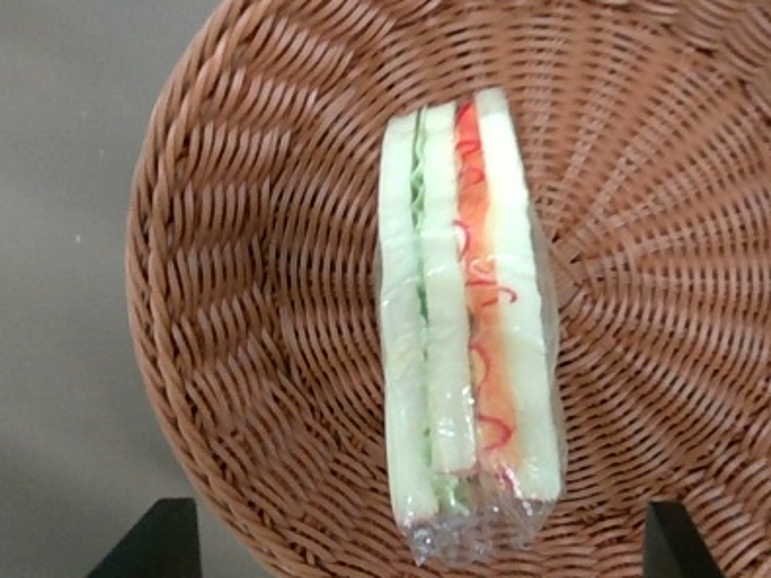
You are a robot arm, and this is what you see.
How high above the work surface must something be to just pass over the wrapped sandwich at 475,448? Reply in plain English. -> It reaches 0.129 metres.
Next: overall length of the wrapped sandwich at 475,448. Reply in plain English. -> Roughly 0.149 metres at its longest.
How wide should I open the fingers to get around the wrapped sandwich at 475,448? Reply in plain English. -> Somewhere near 0.052 metres.
